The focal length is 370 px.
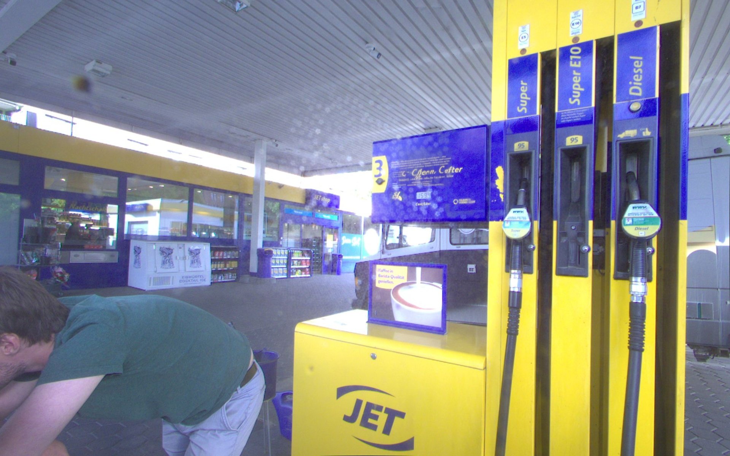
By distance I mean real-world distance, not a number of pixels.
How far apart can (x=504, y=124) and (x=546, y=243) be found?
1.22 ft

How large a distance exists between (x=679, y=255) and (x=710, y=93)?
458 millimetres

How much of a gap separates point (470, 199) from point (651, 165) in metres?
0.49

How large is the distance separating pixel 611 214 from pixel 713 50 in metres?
0.52

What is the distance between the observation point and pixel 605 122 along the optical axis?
123 cm

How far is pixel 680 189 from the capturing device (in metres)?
1.16

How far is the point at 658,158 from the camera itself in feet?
3.65

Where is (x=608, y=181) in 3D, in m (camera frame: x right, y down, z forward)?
(0.68, -0.15, 1.05)

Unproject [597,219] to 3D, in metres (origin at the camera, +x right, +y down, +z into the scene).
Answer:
(0.71, -0.05, 1.14)

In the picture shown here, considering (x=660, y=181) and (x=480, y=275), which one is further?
(x=480, y=275)

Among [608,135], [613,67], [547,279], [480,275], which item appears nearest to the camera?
[608,135]

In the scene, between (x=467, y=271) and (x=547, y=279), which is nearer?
(x=547, y=279)

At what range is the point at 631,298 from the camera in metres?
4.27

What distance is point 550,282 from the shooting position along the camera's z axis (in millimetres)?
4748

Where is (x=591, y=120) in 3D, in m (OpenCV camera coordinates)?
(0.65, -0.32, 1.08)

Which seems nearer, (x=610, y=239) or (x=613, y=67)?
(x=610, y=239)

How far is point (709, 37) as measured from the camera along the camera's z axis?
112cm

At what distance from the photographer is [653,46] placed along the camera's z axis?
1.16m

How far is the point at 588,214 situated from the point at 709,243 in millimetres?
306

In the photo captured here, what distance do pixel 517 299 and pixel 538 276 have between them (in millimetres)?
415

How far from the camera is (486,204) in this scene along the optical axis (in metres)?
1.21

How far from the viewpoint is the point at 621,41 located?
1032 mm

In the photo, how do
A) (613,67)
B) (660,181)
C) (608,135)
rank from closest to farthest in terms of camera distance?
1. (608,135)
2. (660,181)
3. (613,67)
